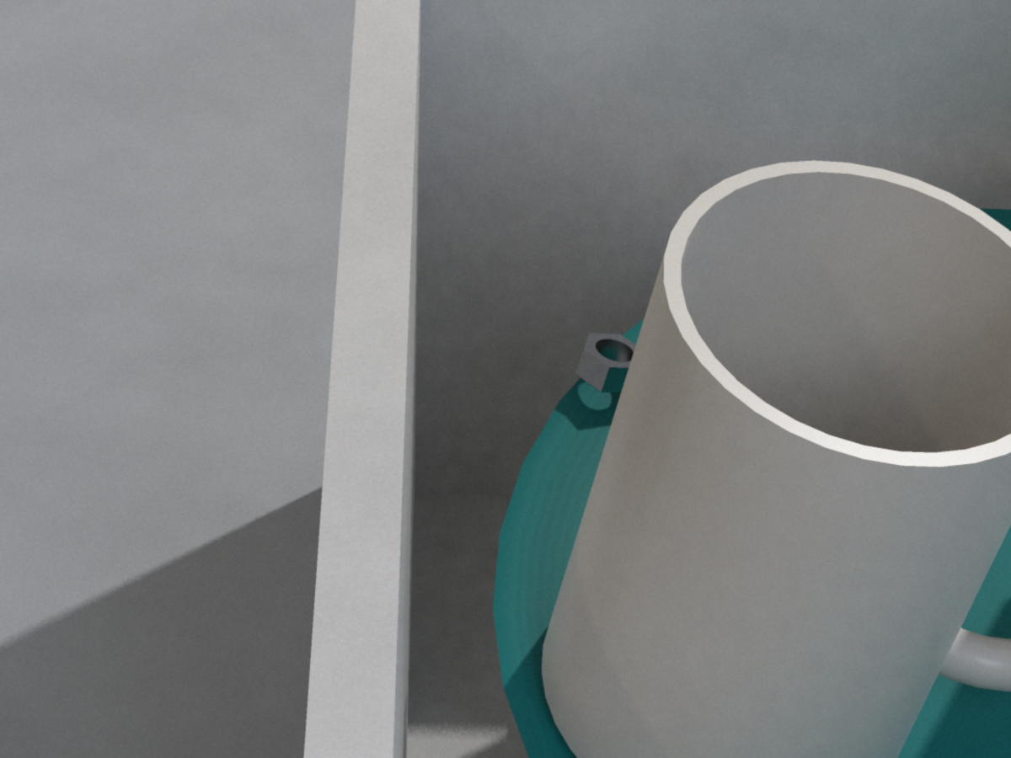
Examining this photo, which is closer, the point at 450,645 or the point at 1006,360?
the point at 1006,360

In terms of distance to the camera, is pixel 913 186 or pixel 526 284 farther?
pixel 526 284

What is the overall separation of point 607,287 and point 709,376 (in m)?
0.217

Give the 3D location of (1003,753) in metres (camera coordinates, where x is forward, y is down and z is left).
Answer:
(0.524, 0.073, -0.098)

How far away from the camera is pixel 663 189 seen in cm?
63.1

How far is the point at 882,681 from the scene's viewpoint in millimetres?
473

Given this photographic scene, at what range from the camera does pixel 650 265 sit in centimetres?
64.6

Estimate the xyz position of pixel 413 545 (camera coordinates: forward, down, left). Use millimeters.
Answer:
(680, 42, 23)

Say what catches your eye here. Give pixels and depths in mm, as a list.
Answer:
- nut (606,361): 570 mm

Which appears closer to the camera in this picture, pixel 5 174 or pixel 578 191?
pixel 578 191

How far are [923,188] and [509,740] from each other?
0.683 ft

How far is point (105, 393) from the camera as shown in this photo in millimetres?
725

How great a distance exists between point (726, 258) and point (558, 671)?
0.088 meters

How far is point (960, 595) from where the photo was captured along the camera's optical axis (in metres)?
0.466

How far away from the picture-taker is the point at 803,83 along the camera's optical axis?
61.2 centimetres

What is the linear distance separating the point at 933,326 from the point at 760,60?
0.133 metres

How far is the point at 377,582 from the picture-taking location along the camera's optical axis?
0.434 m

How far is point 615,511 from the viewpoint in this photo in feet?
1.556
